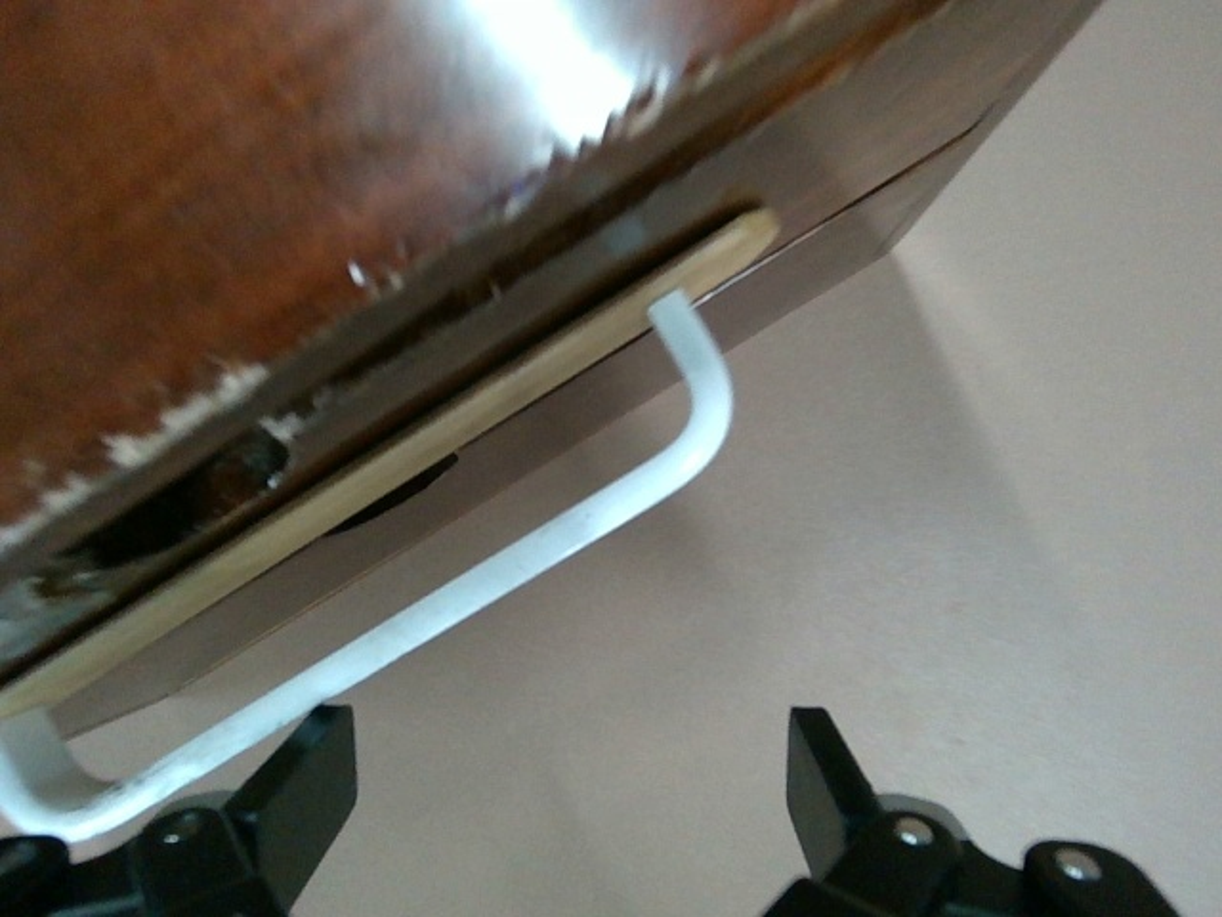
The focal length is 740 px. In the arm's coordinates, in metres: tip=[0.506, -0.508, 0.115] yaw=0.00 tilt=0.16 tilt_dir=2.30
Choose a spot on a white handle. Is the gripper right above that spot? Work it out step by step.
White handle: pixel (48, 797)
Where the gripper would land: (625, 635)
Gap right in the image ≈ -0.098 m
Gap up in the image ≈ -0.001 m
Image right, in the arm's axes = (cos(yaw), sin(yaw)) = (cos(0.00), sin(0.00)) = (1.000, 0.000)
Image up, in the arm's axes = (-sin(yaw), cos(yaw)) = (0.000, 1.000)
Move = gap right × image right + gap up × image up = -0.098 × (1.000, 0.000) + (-0.001) × (0.000, 1.000) = (-0.098, -0.001) m
Target = tip + move = (0.506, -0.508) + (-0.098, -0.001) = (0.408, -0.509) m
Distance to move = √((-0.098)² + (-0.001)²) = 0.098 m
Lined up (within 0.02 m)? 0.098 ≥ 0.02, so no
